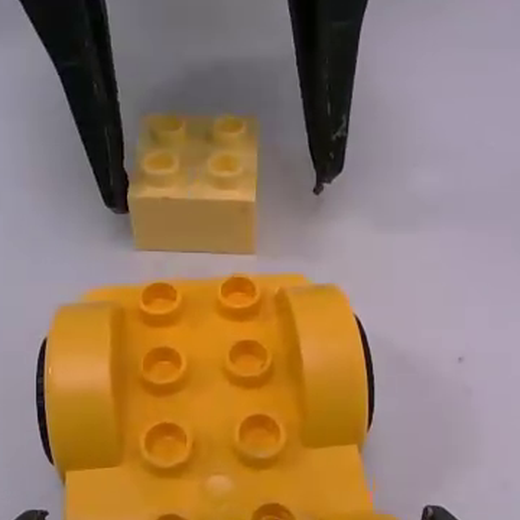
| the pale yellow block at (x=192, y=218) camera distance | 14.6 cm |
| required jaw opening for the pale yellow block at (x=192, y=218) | 3.2 cm |
